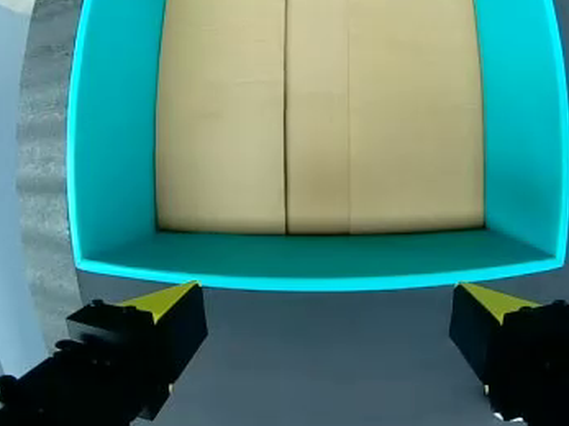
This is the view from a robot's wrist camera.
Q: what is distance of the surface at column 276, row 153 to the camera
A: around 337 millimetres
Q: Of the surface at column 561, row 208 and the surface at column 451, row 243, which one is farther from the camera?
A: the surface at column 451, row 243
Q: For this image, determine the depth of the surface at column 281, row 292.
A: around 367 millimetres
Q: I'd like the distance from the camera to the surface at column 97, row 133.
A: around 252 millimetres
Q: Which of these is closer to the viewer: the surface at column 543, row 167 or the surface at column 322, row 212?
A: the surface at column 543, row 167
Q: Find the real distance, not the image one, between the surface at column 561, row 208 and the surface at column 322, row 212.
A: around 218 millimetres
